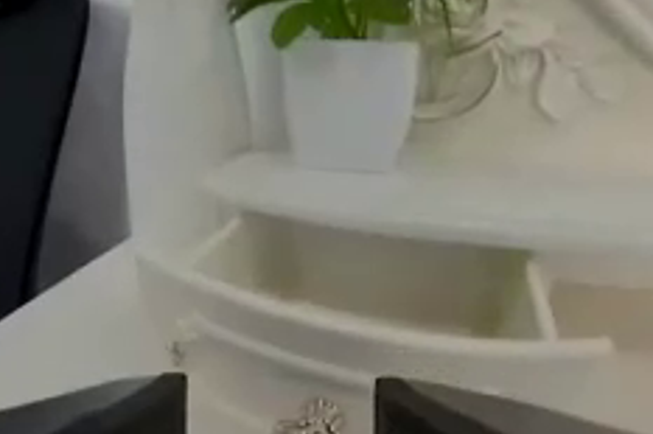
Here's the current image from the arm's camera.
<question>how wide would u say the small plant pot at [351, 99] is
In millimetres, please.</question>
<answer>about 63 millimetres</answer>
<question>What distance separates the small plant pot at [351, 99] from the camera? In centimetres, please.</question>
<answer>about 20.1 centimetres</answer>
